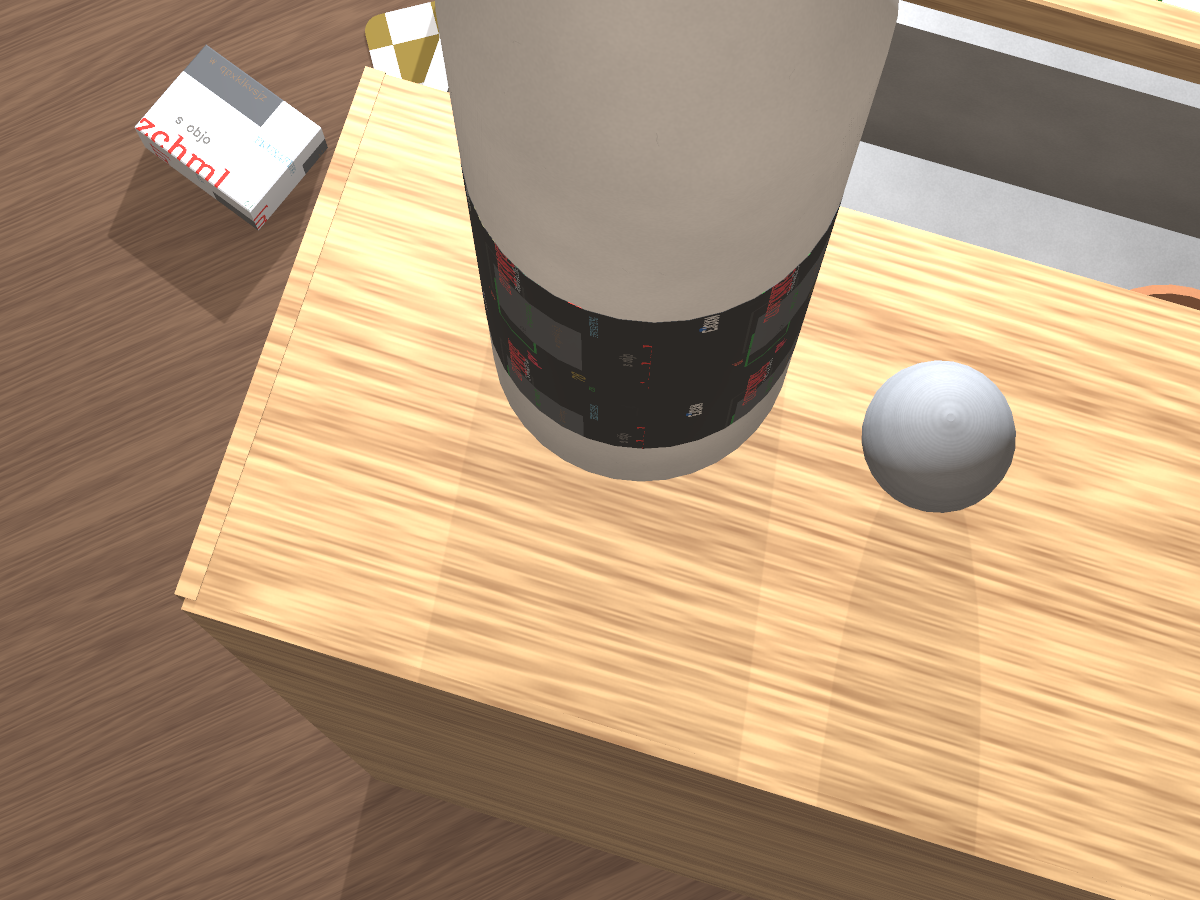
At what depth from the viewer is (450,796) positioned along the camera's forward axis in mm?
1079

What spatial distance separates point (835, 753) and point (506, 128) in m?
0.265

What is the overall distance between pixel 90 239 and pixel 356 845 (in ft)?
1.236

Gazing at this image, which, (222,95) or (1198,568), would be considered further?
(222,95)

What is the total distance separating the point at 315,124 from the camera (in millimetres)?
1195

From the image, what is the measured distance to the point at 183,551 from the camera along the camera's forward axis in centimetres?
116.8

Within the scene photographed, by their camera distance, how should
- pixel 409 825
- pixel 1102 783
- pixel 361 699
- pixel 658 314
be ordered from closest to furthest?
1. pixel 658 314
2. pixel 1102 783
3. pixel 361 699
4. pixel 409 825

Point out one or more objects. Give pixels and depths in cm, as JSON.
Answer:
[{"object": "ball", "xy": [938, 436], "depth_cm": 57.5}]

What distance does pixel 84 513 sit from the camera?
3.848ft

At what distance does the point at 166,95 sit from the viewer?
1.199m

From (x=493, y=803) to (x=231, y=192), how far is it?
38.5 cm

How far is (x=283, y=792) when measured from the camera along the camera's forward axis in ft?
3.729

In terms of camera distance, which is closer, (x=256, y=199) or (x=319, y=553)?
(x=319, y=553)

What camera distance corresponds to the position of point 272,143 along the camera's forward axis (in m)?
1.192

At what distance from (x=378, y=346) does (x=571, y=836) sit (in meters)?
0.522

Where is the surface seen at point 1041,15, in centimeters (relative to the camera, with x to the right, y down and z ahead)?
(13.9, -13.7, 66.8)

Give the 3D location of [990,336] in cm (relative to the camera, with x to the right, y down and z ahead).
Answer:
(11.5, -3.3, 62.6)

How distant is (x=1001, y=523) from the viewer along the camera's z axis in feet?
2.009
